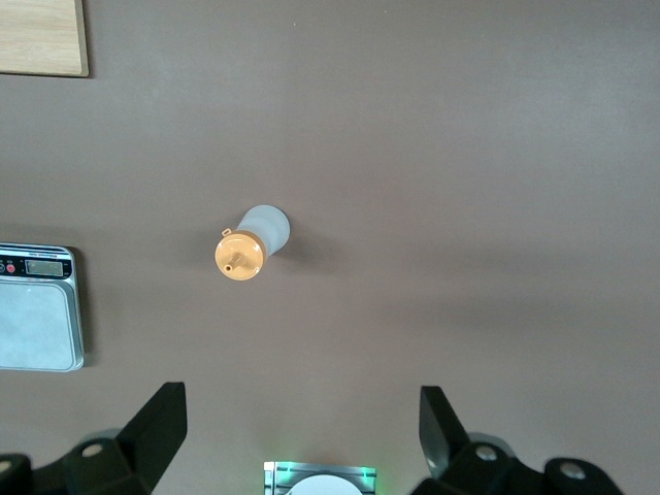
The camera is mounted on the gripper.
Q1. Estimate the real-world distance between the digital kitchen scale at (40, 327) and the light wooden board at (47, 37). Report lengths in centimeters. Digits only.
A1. 40.9

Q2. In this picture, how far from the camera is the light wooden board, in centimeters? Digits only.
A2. 51.4

